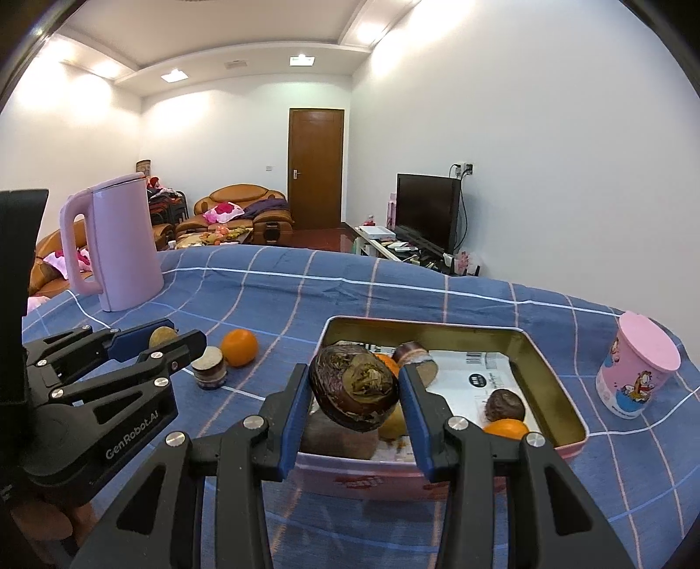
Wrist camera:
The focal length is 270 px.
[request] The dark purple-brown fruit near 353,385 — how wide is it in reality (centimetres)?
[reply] About 4.1 centimetres across.
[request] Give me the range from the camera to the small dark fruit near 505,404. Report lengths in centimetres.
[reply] 17.6 centimetres, roughly.
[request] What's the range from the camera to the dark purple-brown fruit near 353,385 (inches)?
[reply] Roughly 4.0 inches.
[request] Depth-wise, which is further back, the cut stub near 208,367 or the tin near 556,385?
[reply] The cut stub, it's more distant.
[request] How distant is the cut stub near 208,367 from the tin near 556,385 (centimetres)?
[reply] 29.2 centimetres
